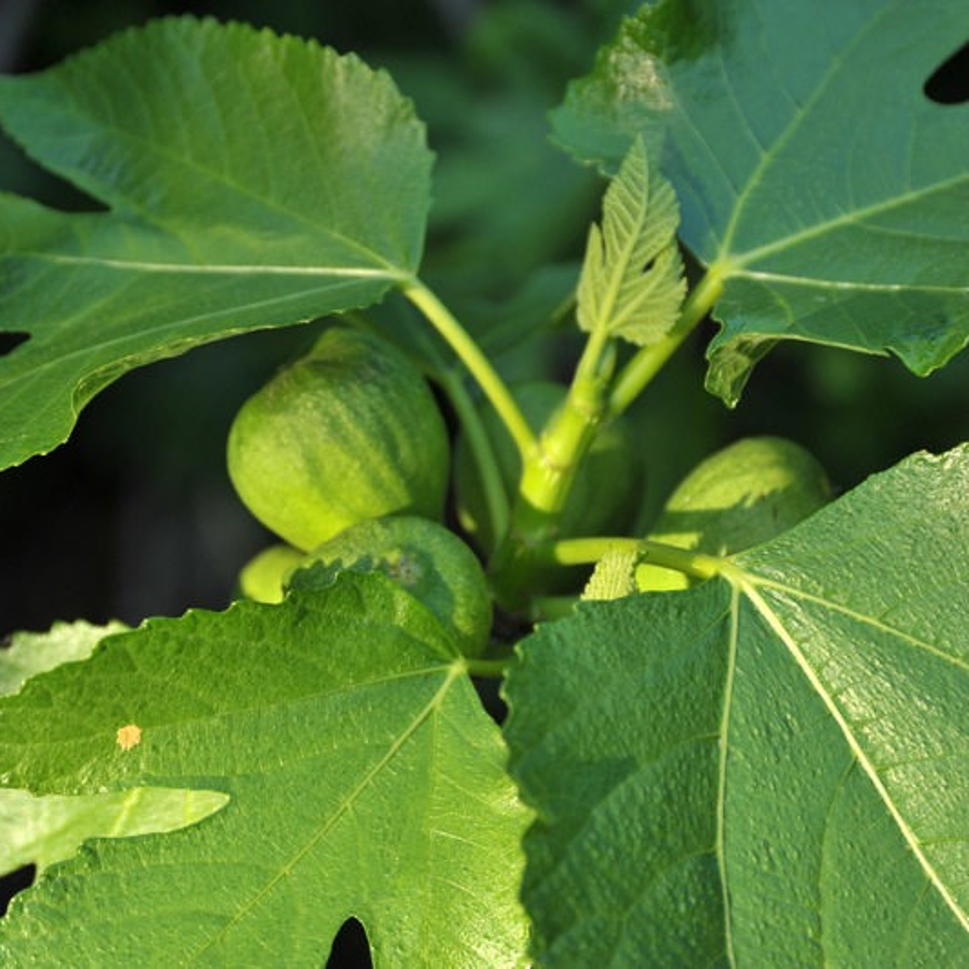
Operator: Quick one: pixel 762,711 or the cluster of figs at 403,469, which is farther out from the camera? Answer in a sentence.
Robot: My answer is the cluster of figs at 403,469.
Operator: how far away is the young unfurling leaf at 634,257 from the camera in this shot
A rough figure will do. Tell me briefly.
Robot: Somewhere near 13 in.
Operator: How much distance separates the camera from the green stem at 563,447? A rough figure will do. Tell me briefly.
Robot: 14 in from the camera.
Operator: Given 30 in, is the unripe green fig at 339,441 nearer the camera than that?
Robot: yep
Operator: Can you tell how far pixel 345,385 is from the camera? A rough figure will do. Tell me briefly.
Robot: 14 in or so.
